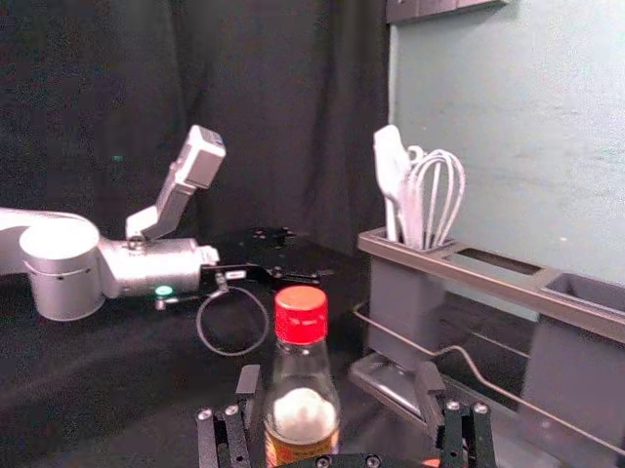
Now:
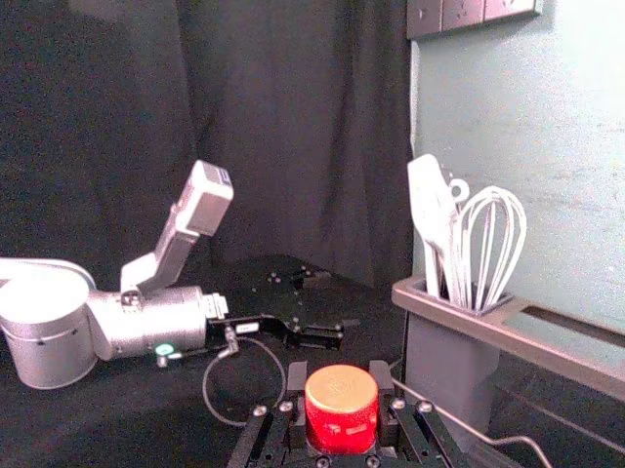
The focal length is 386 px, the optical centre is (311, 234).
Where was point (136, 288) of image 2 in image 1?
[140, 234]
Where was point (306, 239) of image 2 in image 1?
[289, 212]
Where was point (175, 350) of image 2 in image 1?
[173, 292]
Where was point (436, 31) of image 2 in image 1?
[413, 16]
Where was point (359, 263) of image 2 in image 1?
[340, 236]
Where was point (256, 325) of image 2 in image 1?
[243, 272]
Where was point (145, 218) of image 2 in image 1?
[138, 190]
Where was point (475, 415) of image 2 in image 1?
[423, 339]
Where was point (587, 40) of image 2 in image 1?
[546, 30]
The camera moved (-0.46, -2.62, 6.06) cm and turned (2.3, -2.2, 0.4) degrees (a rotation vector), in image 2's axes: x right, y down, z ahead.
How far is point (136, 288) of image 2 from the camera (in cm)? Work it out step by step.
In image 1: (140, 234)
Lens distortion: small
Without the rotation = (140, 234) rotated by (-2.3, 2.2, -0.4) degrees = (157, 251)
Parallax in y = 251 - 288 = -37 px
Pixels from centre = 251 - 234 = 17 px
Depth = (focal length * move down - pixels from centre * move ahead) / parallax = (386 * (-2.62) - 17 * 6.06) / (-37) = (-1011.32 - 103.02) / (-37) = -1114.34 / (-37) = 30.1 cm
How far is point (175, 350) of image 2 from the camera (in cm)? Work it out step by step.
In image 1: (173, 292)
Lens distortion: small
Without the rotation = (173, 292) rotated by (-2.3, 2.2, -0.4) degrees = (189, 308)
Parallax in y = 308 - 350 = -42 px
Pixels from centre = 308 - 234 = 74 px
Depth = (focal length * move down - pixels from centre * move ahead) / parallax = (386 * (-2.62) - 74 * 6.06) / (-42) = (-1011.32 - 448.44) / (-42) = -1459.76 / (-42) = 34.8 cm
